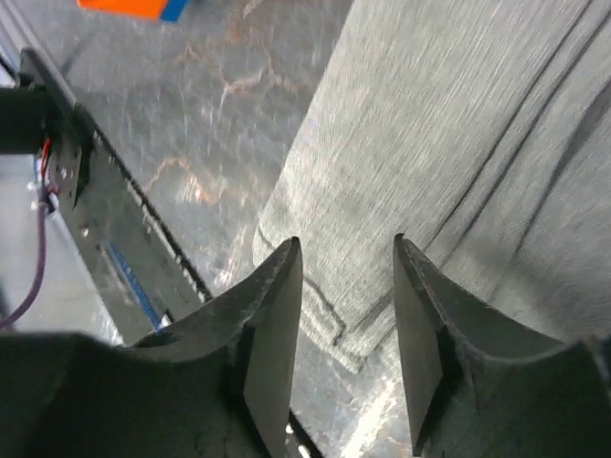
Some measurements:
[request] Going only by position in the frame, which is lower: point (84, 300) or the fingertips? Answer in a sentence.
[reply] Point (84, 300) is lower in the frame.
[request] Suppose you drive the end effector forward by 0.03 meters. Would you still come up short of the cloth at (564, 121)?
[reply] No
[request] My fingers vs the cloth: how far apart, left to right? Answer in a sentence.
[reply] The lateral offset of the cloth from the gripper fingertips is 0.060 meters right.
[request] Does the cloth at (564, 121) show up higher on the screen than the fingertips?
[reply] Yes.
